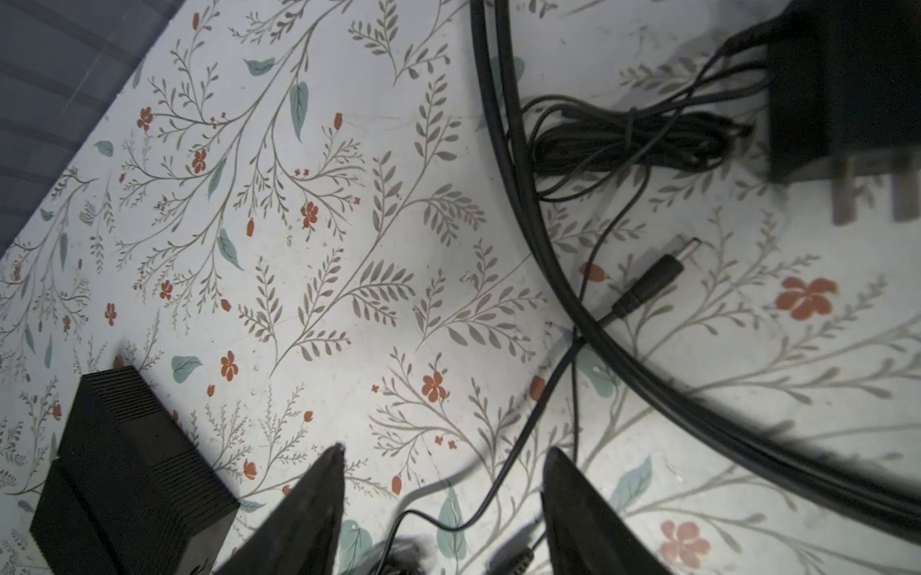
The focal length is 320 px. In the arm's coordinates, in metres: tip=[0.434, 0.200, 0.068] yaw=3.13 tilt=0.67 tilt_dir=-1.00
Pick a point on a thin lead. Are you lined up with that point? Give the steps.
Thin lead: at (503, 478)
Going straight down, the gripper lands at: (488, 410)
Offset right in the picture ≈ 0.005 m
Offset up in the picture ≈ -0.027 m
Picture right, in the arm's axes = (cos(yaw), sin(yaw)) = (cos(3.13), sin(3.13)) = (-1.000, 0.012)
Picture up, in the arm's axes = (-sin(yaw), cos(yaw)) = (-0.012, -1.000)
Move = offset right × picture right + offset up × picture up = 0.005 × (-1.000, 0.012) + (-0.027) × (-0.012, -1.000) = (-0.005, 0.027) m
New position = tip + move = (0.434, 0.200) + (-0.005, 0.027) = (0.429, 0.227) m
Length of the move = √((-0.005)² + 0.027²) = 0.027 m
Lined up (within 0.02 m)? 0.027 ≥ 0.02, so no
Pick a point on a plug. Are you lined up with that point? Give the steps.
Plug: at (658, 276)
Going straight down, the gripper lands at: (488, 410)
Offset right in the picture ≈ 0.065 m
Offset up in the picture ≈ 0.053 m
Picture right, in the arm's axes = (cos(yaw), sin(yaw)) = (cos(3.13), sin(3.13)) = (-1.000, 0.012)
Picture up, in the arm's axes = (-sin(yaw), cos(yaw)) = (-0.012, -1.000)
Move = offset right × picture right + offset up × picture up = 0.065 × (-1.000, 0.012) + 0.053 × (-0.012, -1.000) = (-0.066, -0.052) m
New position = tip + move = (0.434, 0.200) + (-0.066, -0.052) = (0.368, 0.148) m
Length of the move = √((-0.066)² + (-0.052)²) = 0.084 m
Lined up (within 0.02 m)? 0.084 ≥ 0.02, so no
